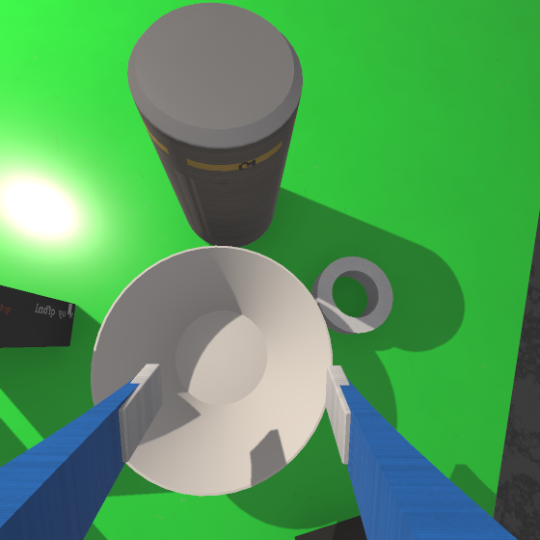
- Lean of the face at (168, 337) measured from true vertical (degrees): 35
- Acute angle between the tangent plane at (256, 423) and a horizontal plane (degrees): 55
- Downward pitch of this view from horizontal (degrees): 75
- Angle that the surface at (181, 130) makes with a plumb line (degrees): 45
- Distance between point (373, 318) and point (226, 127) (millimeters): 149
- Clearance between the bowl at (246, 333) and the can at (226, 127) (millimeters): 14
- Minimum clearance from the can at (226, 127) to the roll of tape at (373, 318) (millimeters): 50
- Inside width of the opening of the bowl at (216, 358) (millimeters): 118
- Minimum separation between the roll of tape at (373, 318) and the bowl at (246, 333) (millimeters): 27
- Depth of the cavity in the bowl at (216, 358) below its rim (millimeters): 43
